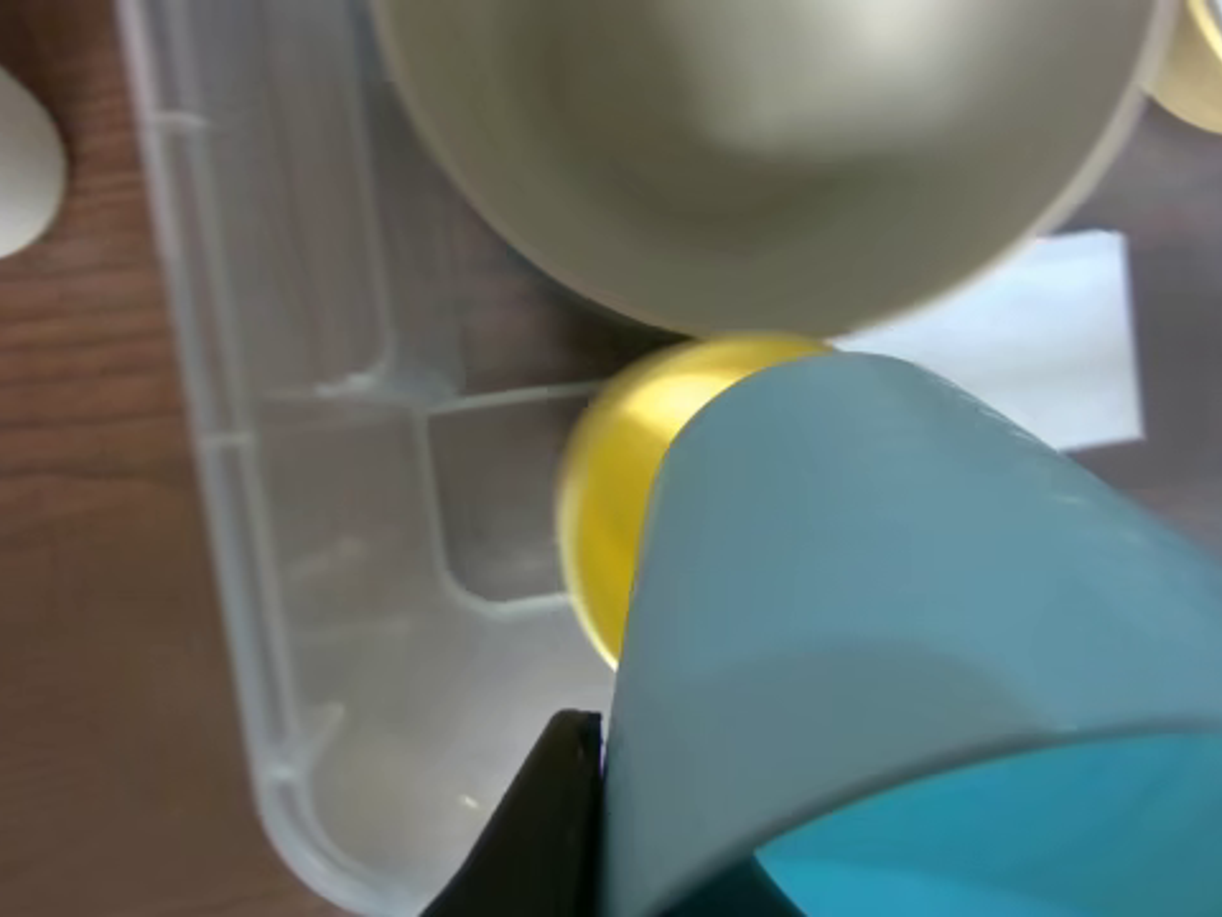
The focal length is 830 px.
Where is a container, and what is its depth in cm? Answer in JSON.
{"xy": [398, 368], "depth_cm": 26.5}
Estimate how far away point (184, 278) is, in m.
0.26
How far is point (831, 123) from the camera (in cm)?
23.6
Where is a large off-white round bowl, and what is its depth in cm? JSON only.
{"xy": [759, 164], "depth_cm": 24.3}
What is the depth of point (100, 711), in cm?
26.9
